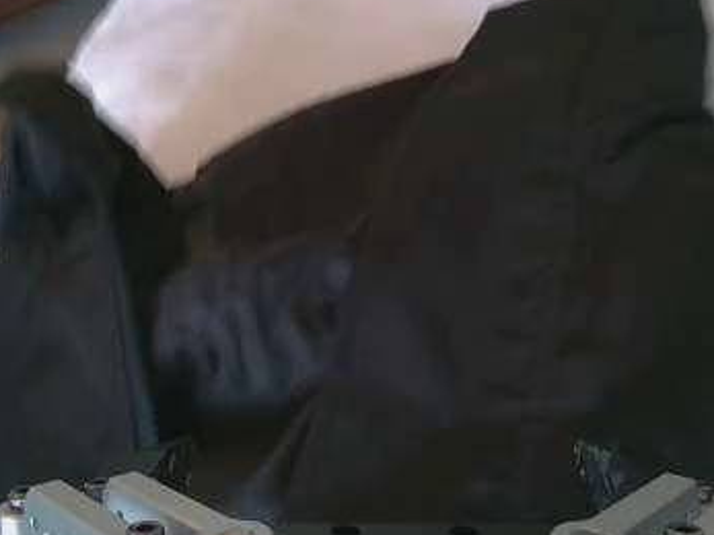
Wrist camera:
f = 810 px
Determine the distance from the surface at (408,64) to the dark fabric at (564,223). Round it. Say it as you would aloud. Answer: Twenty-three centimetres.
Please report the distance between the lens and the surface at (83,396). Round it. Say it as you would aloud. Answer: Twenty-nine centimetres.
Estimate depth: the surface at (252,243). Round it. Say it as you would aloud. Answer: Thirty-one centimetres.
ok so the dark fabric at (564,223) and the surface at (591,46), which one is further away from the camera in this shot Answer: The surface at (591,46).
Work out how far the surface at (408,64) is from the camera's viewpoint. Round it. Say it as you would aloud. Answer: Forty-six centimetres.
